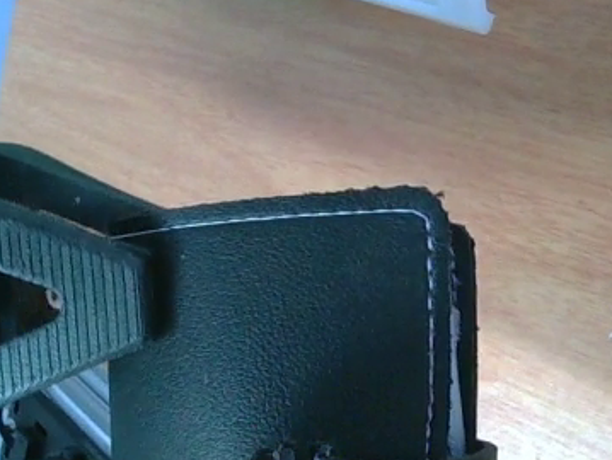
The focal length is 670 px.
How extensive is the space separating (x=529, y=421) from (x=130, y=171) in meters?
0.264

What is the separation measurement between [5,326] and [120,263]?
0.247 ft

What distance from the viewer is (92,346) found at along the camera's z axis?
109 millimetres

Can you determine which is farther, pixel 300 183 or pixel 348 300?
pixel 300 183

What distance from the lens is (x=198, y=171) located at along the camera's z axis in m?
0.356

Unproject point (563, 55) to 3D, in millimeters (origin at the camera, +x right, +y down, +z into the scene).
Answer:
(89, -60, 234)

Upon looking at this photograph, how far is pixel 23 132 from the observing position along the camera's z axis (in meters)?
0.484

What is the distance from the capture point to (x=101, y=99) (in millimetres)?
419

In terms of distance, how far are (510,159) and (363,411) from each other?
168 millimetres

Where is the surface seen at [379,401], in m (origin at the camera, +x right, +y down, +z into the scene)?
(0.011, 0.025, 0.098)

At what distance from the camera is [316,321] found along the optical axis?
10.1cm

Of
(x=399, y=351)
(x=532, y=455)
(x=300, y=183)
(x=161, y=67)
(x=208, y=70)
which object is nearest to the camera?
(x=399, y=351)

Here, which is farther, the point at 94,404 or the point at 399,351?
the point at 94,404

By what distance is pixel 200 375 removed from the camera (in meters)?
0.108

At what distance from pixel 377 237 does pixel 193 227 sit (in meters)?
0.031

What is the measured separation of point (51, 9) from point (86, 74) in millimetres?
72

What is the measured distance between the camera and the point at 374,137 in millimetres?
284

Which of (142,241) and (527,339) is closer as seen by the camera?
(142,241)

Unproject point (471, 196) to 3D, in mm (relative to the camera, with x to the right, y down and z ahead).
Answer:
(62, -12, 254)

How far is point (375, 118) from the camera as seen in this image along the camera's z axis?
0.932ft

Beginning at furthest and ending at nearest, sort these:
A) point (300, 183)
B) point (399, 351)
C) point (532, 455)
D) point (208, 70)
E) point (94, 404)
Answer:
point (94, 404) > point (208, 70) > point (300, 183) > point (532, 455) > point (399, 351)

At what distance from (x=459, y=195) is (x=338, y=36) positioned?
94 mm

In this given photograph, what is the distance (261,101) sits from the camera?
0.328 m
